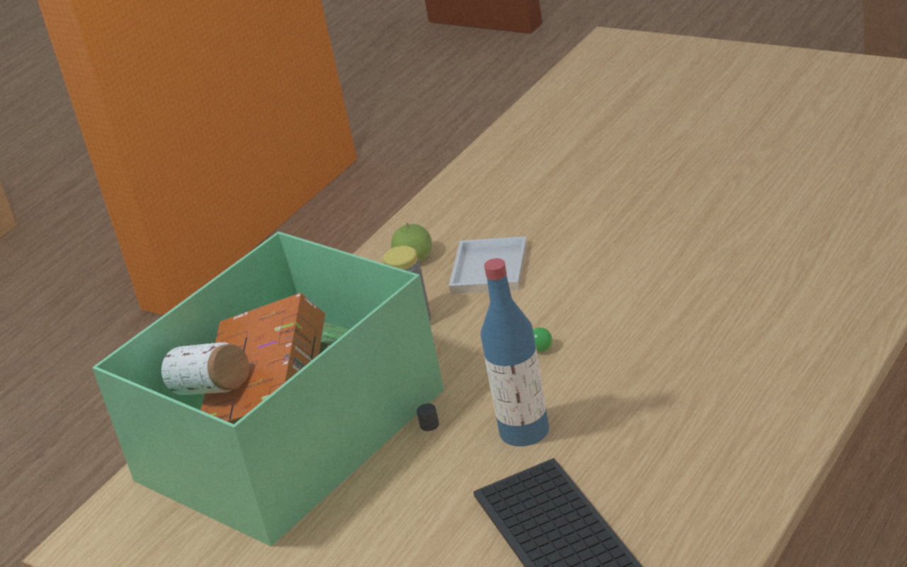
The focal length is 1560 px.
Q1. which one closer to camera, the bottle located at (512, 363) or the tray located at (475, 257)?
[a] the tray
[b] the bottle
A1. [b] the bottle

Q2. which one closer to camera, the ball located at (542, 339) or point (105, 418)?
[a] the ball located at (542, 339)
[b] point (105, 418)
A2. [a] the ball located at (542, 339)

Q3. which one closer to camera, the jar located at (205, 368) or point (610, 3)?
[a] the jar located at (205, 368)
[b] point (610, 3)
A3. [a] the jar located at (205, 368)

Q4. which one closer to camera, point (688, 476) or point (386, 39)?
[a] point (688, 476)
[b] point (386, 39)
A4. [a] point (688, 476)

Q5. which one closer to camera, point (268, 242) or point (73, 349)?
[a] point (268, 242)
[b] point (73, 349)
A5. [a] point (268, 242)

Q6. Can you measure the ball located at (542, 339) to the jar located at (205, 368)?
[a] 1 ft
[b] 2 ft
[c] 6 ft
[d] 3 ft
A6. [b] 2 ft

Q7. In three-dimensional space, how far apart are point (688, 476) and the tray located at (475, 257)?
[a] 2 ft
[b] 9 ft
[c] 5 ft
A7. [a] 2 ft

